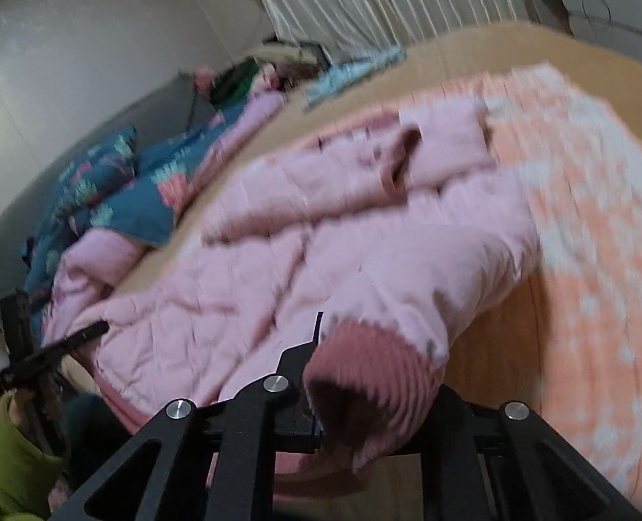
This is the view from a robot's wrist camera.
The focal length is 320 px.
Point column 390, row 33 has a depth from the camera of 2.15 m.
Point column 207, row 370 and point column 149, row 91 are 2.46 m apart.
Relative to the camera, point column 440, row 136 is deeper than point column 207, row 370 by 0.08 m.
Seen from the camera, point column 194, row 52 lies at a depth of 2.30 m.
